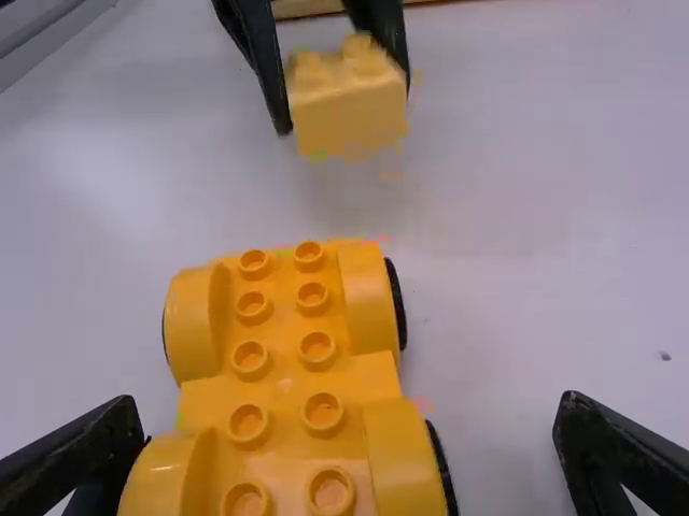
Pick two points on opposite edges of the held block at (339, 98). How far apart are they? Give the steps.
Physical size ~ 3.3 cm
Opposite edges: (290, 110), (405, 84)
Size in pixels = sqrt((405 - 290)**2 + (110 - 84)**2) = 118 px
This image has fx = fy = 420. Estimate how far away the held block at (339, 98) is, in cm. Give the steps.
Depth = focal length * physical size / size in pixels = 420 * 3.3 / 118 = 11.7 cm
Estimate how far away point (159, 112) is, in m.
0.254
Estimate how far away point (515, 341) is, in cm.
12.3
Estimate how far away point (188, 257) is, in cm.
16.2
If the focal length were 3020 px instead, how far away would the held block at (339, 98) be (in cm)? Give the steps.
Depth = focal length * physical size / size in pixels = 3020 * 3.3 / 118 = 84.5 cm
